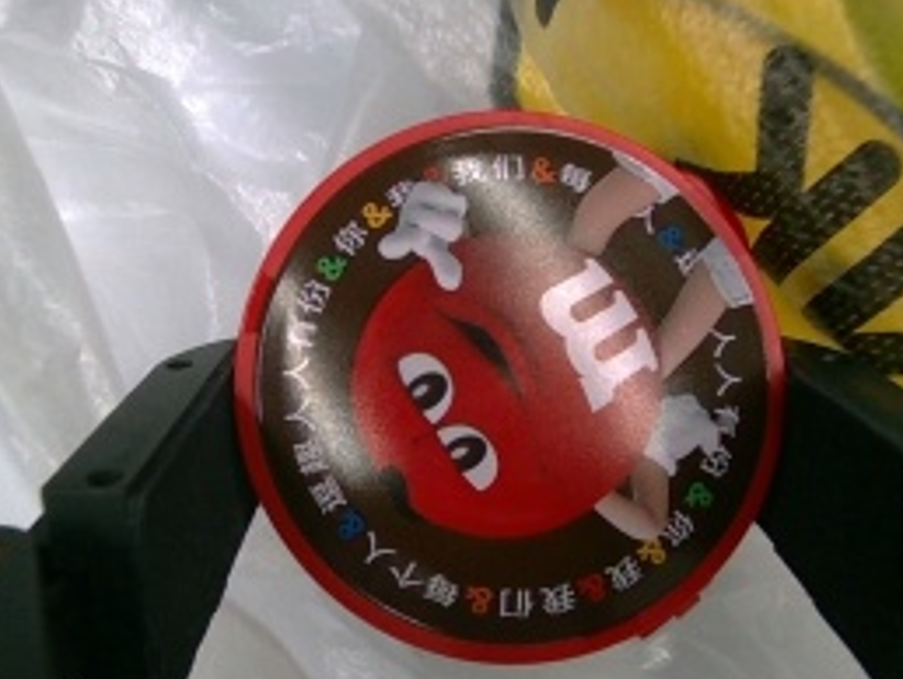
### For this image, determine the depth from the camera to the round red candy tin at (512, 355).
around 8 cm

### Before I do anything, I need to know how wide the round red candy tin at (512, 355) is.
around 6 cm

